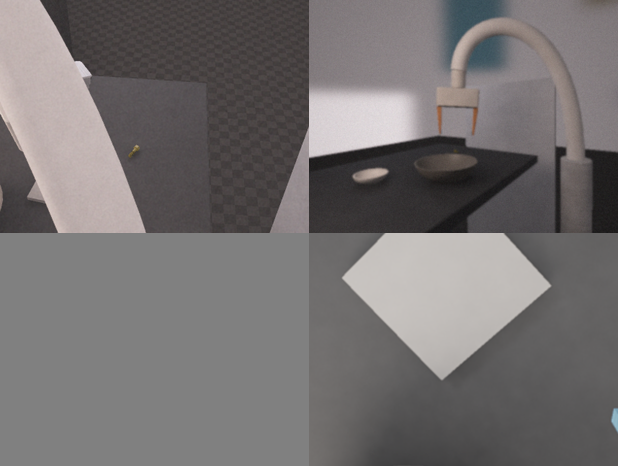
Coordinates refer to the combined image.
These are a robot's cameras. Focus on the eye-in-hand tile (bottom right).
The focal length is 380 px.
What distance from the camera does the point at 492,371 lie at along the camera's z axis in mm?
232

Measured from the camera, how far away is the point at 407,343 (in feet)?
0.73

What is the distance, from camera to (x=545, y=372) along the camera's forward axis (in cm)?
23.1

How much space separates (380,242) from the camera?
20.3cm

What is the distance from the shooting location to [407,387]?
0.781 ft

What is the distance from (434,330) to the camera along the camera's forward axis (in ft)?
0.71

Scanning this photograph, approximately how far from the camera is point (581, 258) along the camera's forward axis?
208 mm

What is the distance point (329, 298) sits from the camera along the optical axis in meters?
0.22

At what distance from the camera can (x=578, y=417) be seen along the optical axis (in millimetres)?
240
